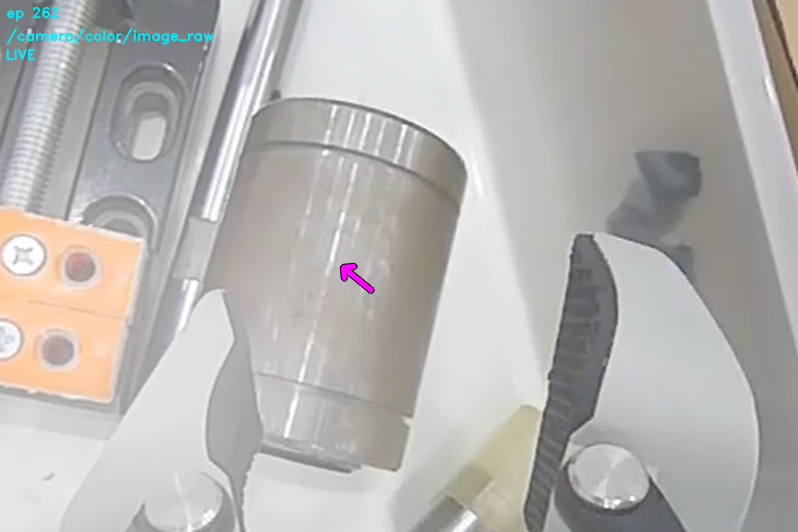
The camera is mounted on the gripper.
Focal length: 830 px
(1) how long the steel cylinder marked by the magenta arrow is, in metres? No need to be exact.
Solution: 0.07
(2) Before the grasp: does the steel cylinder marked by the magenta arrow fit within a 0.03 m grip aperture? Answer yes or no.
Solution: No
